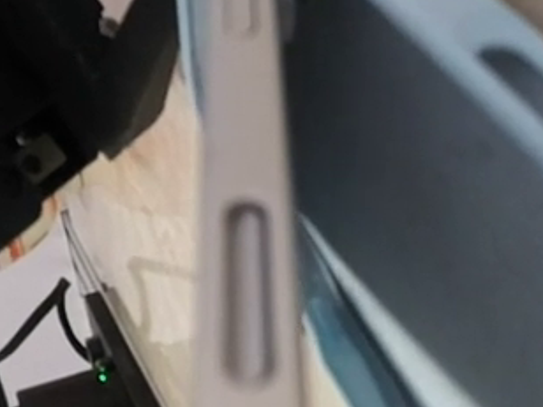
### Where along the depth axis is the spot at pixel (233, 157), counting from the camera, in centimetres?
It's roughly 7.5 centimetres from the lens.

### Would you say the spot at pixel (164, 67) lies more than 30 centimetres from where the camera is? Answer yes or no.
no

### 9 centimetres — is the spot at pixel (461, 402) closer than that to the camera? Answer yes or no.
no

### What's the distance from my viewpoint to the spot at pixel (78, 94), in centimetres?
Looks like 21.0 centimetres.

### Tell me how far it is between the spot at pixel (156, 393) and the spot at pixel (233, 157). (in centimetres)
Close to 40.4 centimetres.

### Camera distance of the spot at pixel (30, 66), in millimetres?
It's about 212 millimetres away.

